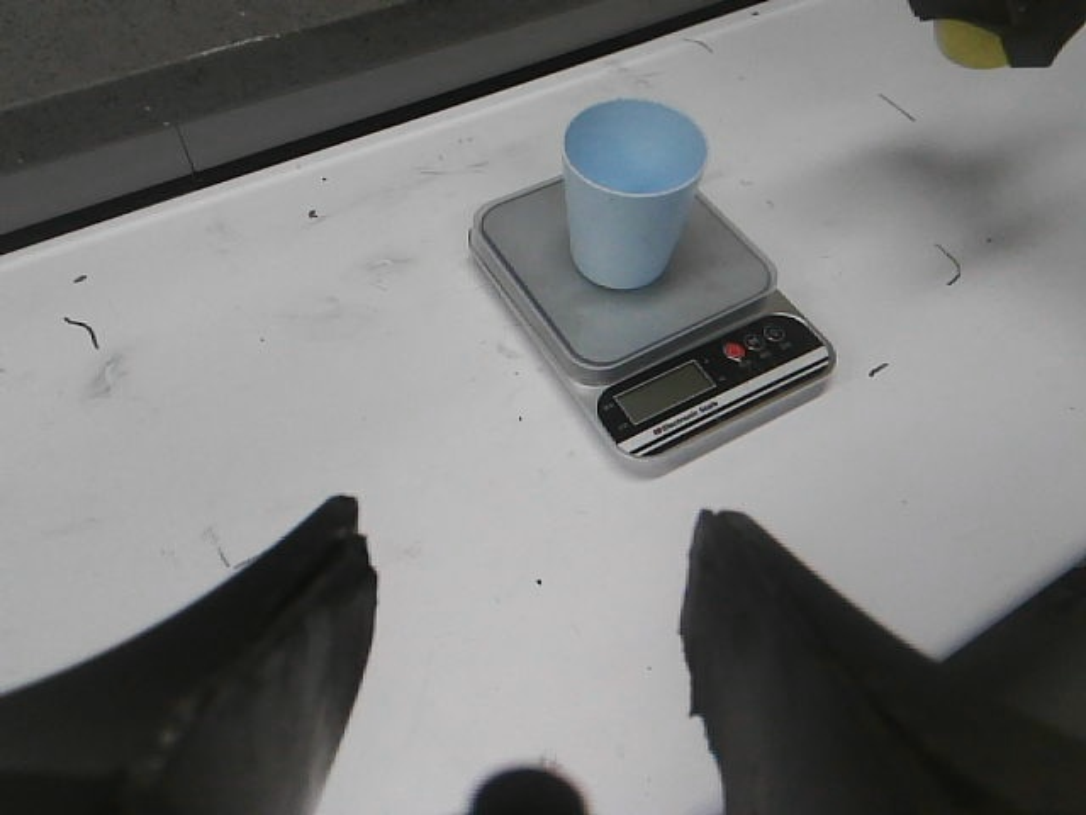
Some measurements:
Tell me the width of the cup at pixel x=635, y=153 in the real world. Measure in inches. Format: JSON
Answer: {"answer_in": 2.6}
